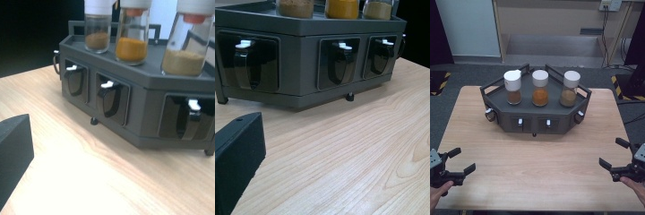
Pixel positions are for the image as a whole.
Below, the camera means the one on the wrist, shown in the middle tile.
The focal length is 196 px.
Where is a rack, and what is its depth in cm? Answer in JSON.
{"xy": [303, 57], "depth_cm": 27.7}
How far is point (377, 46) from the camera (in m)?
0.37
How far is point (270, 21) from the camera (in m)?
0.25
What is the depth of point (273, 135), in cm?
28.4
